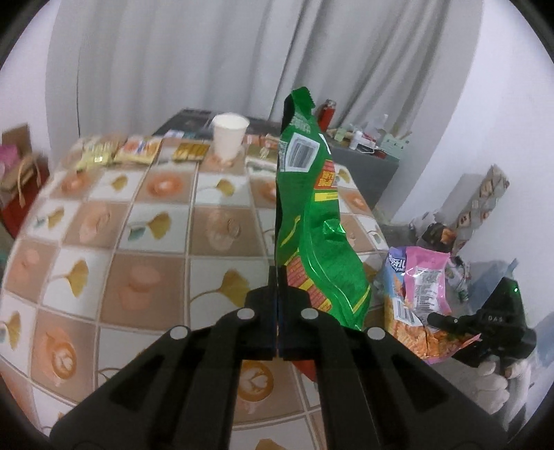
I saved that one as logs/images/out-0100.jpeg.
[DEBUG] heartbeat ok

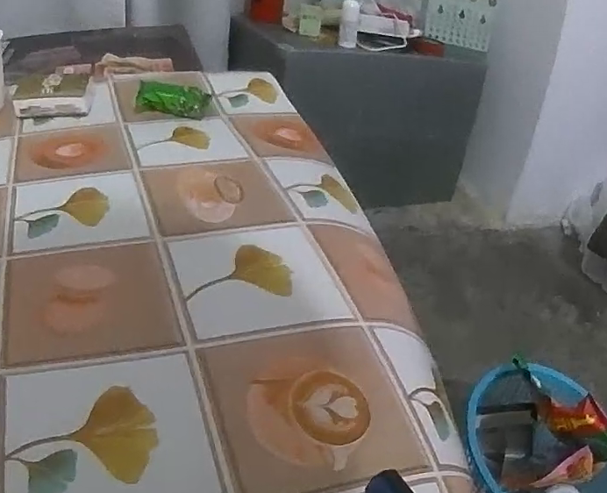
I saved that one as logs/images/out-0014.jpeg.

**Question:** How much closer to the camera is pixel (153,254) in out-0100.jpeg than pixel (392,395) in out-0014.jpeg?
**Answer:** 43 mm

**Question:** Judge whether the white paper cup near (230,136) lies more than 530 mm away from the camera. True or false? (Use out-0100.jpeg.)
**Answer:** false

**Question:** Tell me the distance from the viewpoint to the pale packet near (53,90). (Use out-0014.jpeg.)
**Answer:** 467 mm

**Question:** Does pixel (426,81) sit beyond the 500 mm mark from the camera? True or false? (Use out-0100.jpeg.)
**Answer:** true

